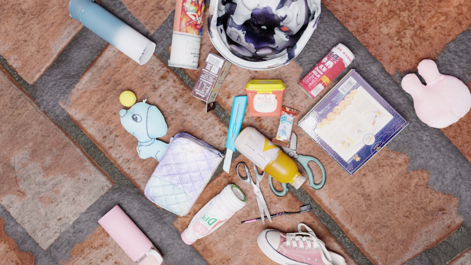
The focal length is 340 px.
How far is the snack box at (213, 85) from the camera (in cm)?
78.7
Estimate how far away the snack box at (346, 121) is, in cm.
80.0
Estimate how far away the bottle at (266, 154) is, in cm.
81.1
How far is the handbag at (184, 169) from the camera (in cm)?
85.2
